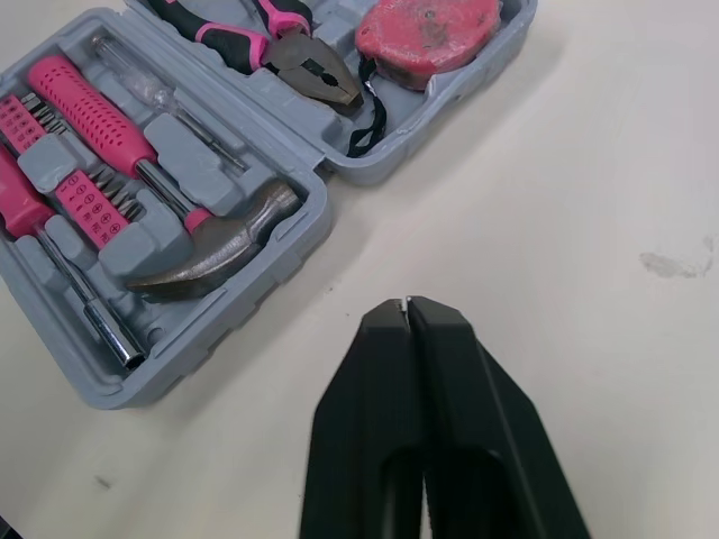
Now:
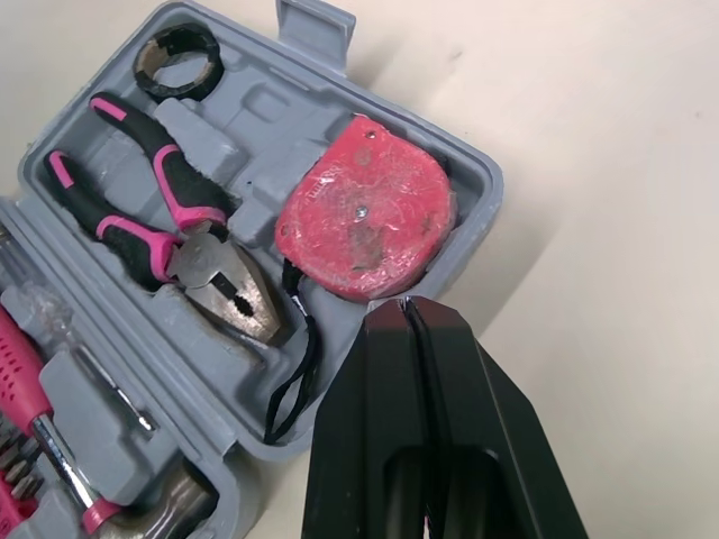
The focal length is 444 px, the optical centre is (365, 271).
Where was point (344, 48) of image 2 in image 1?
out of view
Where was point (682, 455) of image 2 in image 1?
[614, 249]
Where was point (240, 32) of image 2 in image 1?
out of view
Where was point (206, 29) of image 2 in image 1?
out of view
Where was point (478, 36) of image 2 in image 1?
out of view
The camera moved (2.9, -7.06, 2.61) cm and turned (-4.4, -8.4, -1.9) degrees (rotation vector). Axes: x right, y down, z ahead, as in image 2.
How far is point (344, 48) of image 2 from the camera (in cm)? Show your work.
In image 1: out of view, so can't triangulate
Depth ≈ 18.5 cm
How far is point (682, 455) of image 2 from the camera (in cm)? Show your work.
In image 1: (614, 249)
Lens distortion: small
Without the rotation = (614, 249) rotated by (4.4, 8.4, 1.9) degrees = (711, 221)
Parallax in y = 221 - 455 = -234 px
Pixels from centre = 221 - 271 = -50 px
Depth = (focal length × move down - pixels from centre × move ahead) / parallax = (444 × (-7.06) - (-50) × 2.61) / (-234) = (-3134.64 - (-130.5)) / (-234) = -3004.14 / (-234) = 12.8 cm
